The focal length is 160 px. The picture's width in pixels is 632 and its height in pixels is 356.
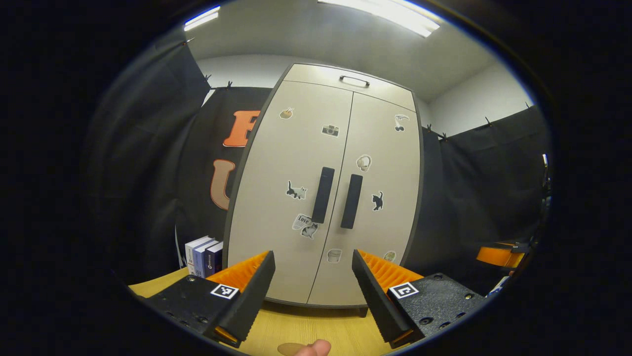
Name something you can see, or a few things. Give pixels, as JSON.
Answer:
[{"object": "tabletop", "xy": [316, 333]}]

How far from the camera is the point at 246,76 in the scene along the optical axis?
0.916 m

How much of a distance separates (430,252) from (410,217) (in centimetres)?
75.6

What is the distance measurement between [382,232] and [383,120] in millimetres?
374

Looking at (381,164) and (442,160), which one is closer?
(381,164)

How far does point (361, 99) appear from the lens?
0.430 meters

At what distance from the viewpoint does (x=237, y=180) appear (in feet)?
1.213

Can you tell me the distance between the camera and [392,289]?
0.213 feet

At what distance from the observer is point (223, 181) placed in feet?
2.555

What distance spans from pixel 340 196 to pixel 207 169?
79.9 cm

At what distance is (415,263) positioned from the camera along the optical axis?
2.335 ft

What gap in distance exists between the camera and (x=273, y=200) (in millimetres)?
369

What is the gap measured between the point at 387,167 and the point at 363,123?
0.519 ft

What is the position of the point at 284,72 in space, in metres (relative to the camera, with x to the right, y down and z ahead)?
(-0.110, -0.450, 0.445)

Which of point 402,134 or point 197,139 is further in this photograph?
point 197,139

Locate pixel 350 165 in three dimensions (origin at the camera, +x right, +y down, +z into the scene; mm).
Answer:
(92, -43, 392)

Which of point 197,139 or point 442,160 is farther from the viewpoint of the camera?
point 442,160

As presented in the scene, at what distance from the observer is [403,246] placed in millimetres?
370
